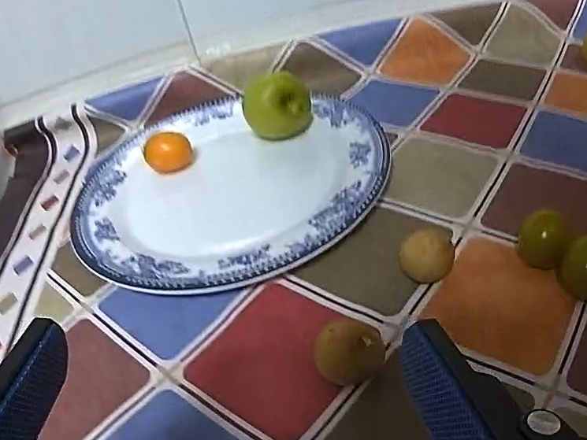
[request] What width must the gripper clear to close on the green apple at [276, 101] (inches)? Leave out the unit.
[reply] 2
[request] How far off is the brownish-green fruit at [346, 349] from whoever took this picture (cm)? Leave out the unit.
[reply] 18
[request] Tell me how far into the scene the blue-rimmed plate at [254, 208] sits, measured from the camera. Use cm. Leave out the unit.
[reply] 30
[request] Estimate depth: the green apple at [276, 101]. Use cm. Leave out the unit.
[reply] 33
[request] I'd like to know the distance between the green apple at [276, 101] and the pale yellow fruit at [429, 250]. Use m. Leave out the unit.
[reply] 0.17
